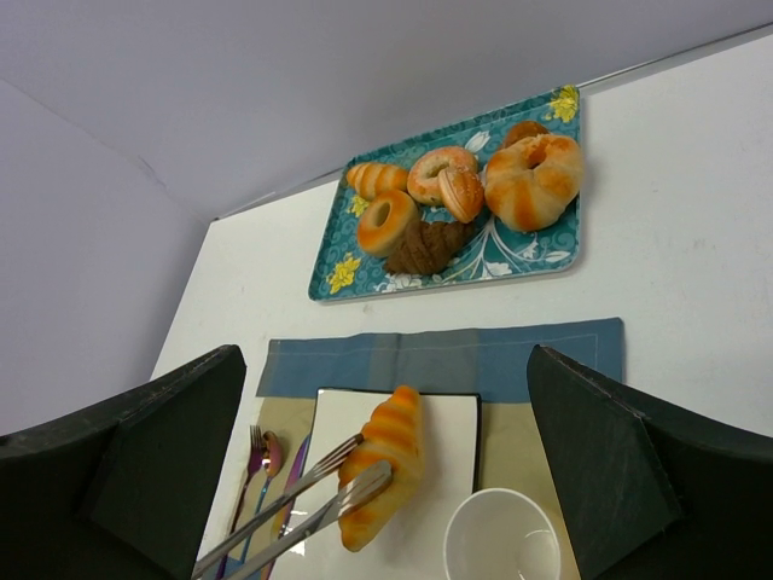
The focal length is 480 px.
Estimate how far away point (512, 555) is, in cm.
36.4
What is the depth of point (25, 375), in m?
0.747
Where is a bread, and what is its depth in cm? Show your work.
Pixel: (533, 175)
Opposite edges: (484, 193), (582, 173)
Size in pixels = √((582 − 484)² + (193 − 173)²) = 100 px
Actual size ≈ 10.3 cm
Depth = focal length × actual size ÷ size in pixels = 480 × 10.3 ÷ 100 = 49.4 cm
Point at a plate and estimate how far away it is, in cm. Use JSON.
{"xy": [406, 550], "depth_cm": 43.1}
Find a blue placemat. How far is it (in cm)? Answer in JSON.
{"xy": [481, 361], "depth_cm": 48.5}
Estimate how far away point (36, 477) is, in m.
0.064
